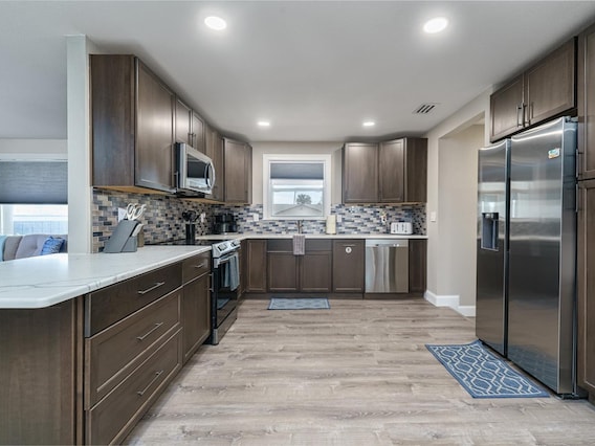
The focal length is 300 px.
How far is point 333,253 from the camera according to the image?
4.28 meters

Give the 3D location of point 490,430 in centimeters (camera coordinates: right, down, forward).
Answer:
(104, 111, 157)

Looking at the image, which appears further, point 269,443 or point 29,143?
point 29,143

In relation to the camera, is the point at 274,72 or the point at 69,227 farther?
the point at 274,72

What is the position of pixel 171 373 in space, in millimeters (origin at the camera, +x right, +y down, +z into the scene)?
(-804, 963, 1983)

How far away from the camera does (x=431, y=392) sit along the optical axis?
1936 millimetres

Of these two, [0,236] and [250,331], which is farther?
[0,236]

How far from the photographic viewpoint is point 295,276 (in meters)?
4.31

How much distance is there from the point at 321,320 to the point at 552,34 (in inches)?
121

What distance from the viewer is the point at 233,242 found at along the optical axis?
3363 mm

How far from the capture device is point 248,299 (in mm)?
4346

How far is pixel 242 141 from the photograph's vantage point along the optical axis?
4.66m

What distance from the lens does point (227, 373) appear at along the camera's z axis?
2.24m

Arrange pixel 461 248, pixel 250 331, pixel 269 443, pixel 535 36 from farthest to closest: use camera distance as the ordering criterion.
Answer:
1. pixel 461 248
2. pixel 250 331
3. pixel 535 36
4. pixel 269 443

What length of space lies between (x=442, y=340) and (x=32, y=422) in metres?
2.84

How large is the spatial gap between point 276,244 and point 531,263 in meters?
2.99

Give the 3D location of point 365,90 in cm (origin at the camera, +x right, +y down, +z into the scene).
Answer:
(64, -124, 281)

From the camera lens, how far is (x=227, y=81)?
268cm

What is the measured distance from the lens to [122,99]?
2.11 metres

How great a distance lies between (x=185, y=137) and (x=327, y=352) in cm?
239

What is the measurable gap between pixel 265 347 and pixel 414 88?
2.70m

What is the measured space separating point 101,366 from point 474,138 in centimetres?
430

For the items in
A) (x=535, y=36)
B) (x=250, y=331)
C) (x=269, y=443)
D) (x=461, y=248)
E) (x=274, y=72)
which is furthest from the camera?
(x=461, y=248)
